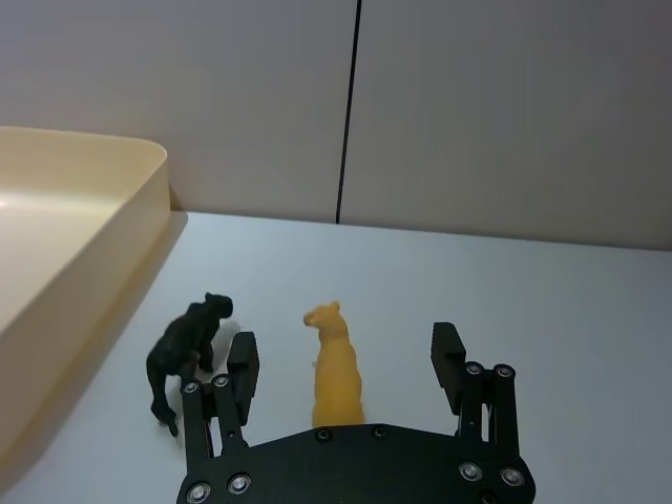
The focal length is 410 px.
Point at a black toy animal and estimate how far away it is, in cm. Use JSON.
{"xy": [183, 349], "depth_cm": 25.3}
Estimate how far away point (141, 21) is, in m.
0.388
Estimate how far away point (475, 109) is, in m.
0.444
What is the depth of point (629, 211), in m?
0.517
